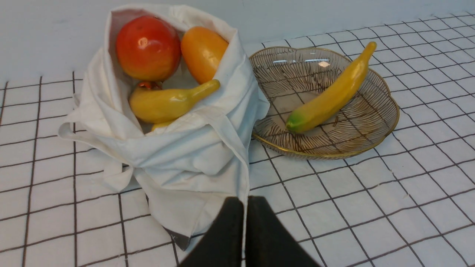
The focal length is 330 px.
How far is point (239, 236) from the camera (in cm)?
8.8
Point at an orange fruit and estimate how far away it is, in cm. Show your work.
Position in the image: (203, 52)
Edges: (190, 73), (210, 30)
Size in the image = √((210 - 190)² + (73 - 30)²) = 47 px
Actual size ≈ 5.5 cm
Depth = focal length × actual size / size in the image = 330 × 5.5 / 47 = 38.6 cm
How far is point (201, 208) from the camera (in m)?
0.364
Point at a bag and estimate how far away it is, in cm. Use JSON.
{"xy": [186, 148], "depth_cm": 35.1}
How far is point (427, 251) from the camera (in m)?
0.362
